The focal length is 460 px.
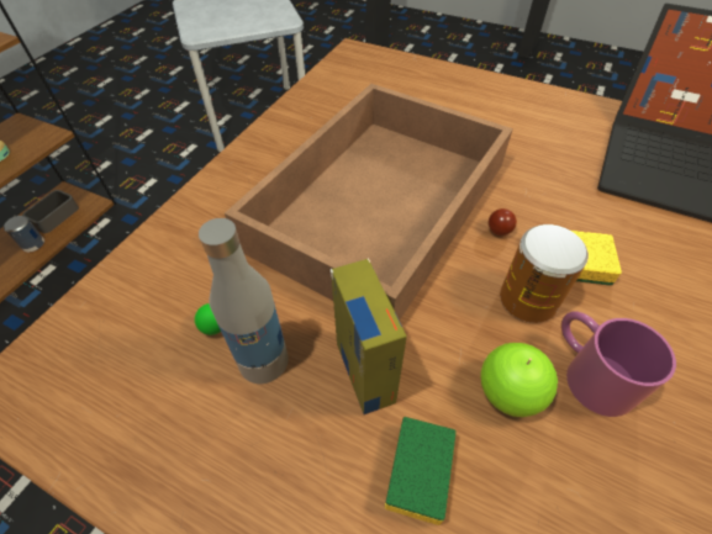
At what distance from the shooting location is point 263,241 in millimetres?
598

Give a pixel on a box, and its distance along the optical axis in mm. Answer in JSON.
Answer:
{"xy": [368, 334], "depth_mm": 400}

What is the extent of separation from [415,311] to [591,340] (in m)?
0.205

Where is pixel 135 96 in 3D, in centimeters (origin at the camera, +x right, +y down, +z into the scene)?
(-107.2, -82.6, 219.0)

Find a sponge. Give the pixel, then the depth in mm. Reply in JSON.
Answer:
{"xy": [421, 471], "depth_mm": 447}

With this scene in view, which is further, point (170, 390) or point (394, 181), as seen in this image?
point (394, 181)

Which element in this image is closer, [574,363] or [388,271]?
[574,363]

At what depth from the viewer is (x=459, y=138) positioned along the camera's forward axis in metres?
0.768

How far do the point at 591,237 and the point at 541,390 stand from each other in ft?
0.910

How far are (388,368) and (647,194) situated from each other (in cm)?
54.6

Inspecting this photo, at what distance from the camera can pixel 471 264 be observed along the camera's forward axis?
0.643 metres

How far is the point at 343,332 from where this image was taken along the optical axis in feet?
1.578

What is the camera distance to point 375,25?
7.369ft

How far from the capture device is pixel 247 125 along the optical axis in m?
2.037

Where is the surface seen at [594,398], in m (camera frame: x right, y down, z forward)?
(0.257, 0.143, 0.497)

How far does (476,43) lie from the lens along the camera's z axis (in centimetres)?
249.0

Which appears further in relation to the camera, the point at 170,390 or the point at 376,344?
the point at 170,390

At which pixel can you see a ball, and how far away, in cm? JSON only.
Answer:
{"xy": [206, 321], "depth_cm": 54.7}

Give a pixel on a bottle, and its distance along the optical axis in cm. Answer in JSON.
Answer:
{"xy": [243, 305], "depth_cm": 41.8}

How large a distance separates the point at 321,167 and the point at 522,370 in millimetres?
454

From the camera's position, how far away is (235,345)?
466 mm
